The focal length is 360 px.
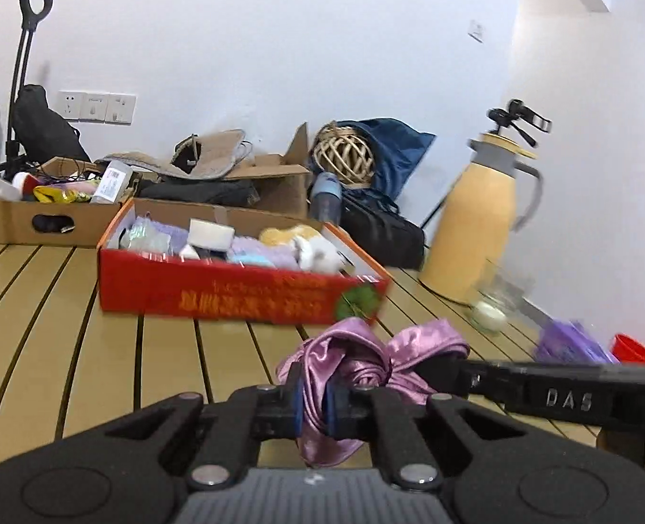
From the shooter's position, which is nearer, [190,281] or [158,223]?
[190,281]

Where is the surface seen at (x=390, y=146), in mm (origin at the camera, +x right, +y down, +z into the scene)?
(211, -361, 1058)

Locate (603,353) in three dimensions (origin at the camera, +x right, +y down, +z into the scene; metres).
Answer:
(0.380, 0.116, 0.356)

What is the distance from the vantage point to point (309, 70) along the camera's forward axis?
103.2cm

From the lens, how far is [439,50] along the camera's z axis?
1156 mm

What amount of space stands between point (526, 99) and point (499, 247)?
133.2 centimetres

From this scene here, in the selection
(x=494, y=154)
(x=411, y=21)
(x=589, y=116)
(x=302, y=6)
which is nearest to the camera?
(x=494, y=154)

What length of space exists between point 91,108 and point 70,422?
3.262 ft

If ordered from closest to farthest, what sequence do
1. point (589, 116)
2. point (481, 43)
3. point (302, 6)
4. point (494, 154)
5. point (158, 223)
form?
point (158, 223), point (494, 154), point (302, 6), point (481, 43), point (589, 116)

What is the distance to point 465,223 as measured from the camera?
22.85 inches

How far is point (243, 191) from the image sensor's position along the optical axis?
23.71 inches

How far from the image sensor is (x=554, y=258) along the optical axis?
5.668 feet

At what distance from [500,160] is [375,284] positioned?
35.7 cm

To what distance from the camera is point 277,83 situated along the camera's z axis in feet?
3.320

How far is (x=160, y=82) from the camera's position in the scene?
34.47 inches

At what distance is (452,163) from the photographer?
1380 mm

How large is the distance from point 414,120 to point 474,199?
31.45 inches

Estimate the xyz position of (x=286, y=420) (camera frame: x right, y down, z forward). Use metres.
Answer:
(-0.010, 0.045, 0.093)

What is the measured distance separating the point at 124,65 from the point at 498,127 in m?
1.204

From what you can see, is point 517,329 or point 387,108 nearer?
point 517,329

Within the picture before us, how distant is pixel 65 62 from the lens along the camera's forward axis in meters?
0.720

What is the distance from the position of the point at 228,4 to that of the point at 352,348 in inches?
44.09

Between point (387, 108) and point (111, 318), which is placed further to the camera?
point (387, 108)
